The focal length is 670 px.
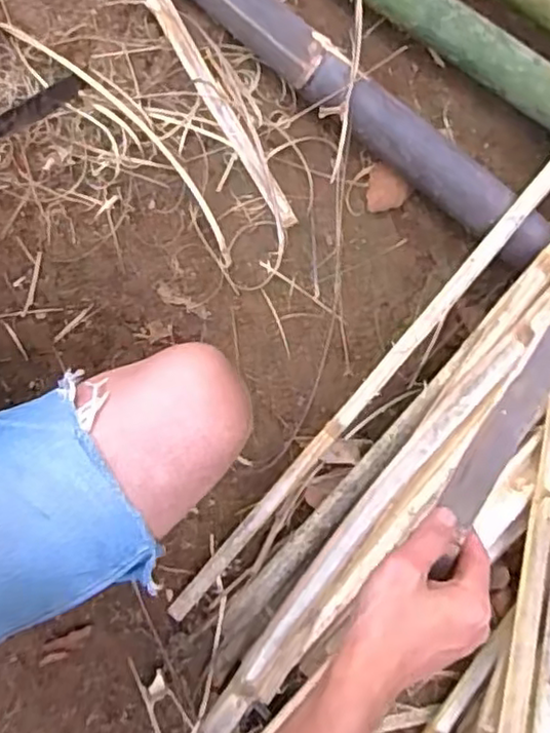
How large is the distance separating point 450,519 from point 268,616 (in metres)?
0.37

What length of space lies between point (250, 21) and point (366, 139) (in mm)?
207

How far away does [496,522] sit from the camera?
2.715 feet

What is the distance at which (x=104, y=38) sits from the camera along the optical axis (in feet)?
2.56

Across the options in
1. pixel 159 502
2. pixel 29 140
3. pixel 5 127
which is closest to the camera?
pixel 159 502

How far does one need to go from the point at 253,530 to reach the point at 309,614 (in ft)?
0.35

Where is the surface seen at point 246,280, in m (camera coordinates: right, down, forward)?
(-0.037, -0.111, 0.840)

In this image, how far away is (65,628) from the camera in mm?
806

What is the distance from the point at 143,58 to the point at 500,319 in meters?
0.53

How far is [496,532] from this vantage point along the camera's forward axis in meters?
0.83

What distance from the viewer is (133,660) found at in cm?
82.0

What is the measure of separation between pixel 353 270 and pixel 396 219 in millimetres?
89

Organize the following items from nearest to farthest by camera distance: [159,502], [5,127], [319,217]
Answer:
[159,502] < [5,127] < [319,217]

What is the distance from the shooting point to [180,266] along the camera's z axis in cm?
82.3

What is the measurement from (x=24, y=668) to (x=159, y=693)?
154 millimetres

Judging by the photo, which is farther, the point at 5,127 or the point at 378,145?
the point at 378,145

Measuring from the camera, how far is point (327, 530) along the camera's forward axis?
2.711 feet

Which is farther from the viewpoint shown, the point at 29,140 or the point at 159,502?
the point at 29,140

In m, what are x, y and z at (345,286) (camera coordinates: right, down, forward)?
(0.087, -0.107, 0.871)

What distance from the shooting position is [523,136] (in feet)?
2.91

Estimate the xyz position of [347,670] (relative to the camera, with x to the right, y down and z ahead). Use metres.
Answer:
(0.042, 0.191, 0.491)

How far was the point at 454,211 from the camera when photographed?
83.5 cm

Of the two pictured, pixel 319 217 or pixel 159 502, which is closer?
pixel 159 502
